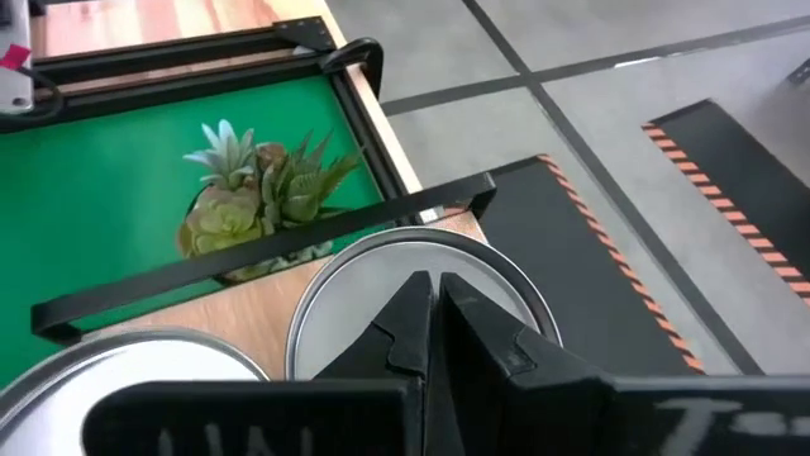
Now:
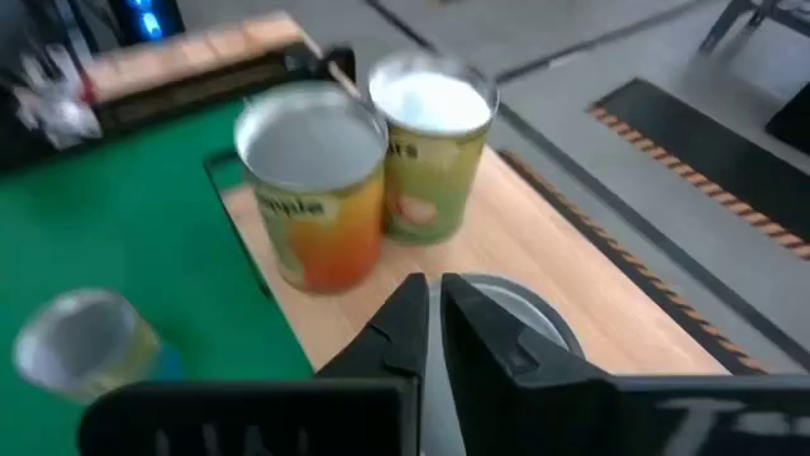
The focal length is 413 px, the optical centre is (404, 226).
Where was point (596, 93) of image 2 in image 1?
[659, 109]
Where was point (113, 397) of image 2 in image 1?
on the gripper
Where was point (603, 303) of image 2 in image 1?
out of view
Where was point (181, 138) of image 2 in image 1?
[143, 134]
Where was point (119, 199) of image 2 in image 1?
[43, 210]
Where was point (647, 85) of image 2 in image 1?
[718, 110]
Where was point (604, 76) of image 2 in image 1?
[671, 91]
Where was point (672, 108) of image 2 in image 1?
[739, 142]
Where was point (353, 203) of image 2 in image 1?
out of view
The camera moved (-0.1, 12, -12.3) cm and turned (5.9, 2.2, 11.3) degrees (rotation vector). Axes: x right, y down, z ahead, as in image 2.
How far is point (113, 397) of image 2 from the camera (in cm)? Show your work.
Same point in image 1: it moves with the camera, so can't triangulate
Estimated depth ≈ 3.5 cm
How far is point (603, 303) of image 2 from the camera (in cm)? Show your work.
Same point in image 1: out of view, so can't triangulate
Estimated depth ≈ 25.8 cm
